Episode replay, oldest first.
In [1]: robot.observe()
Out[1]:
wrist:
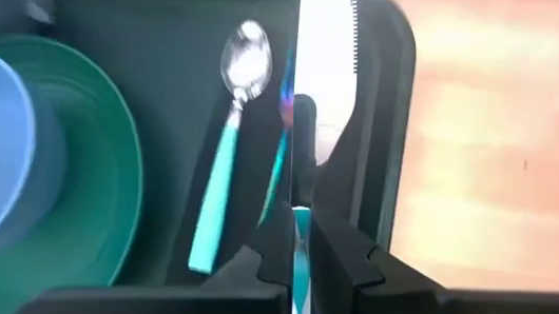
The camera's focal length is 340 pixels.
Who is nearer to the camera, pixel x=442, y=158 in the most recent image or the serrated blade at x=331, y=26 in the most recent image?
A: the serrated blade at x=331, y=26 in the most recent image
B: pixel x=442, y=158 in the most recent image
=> A
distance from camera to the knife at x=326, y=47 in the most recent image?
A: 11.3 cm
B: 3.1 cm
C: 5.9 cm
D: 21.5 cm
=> A
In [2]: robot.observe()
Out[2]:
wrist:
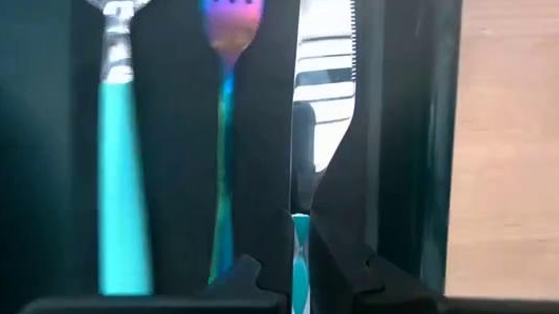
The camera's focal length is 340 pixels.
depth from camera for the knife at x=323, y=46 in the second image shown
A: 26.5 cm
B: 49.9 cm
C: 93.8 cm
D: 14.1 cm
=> D
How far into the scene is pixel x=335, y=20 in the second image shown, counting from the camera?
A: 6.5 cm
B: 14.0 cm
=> B
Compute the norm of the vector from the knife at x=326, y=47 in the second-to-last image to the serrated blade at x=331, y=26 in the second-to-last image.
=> 0.7 cm
